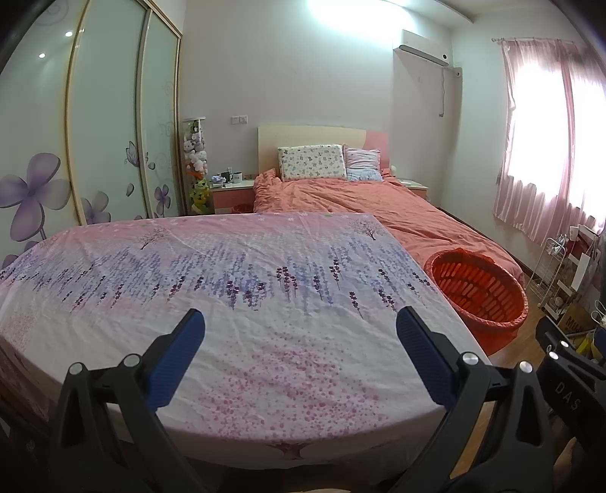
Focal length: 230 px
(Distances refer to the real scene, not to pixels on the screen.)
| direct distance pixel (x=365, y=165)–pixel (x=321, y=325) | 2.29 m |
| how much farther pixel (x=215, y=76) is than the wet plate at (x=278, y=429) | no wet plate in view |
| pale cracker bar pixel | not in view |
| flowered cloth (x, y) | (x=242, y=303) |
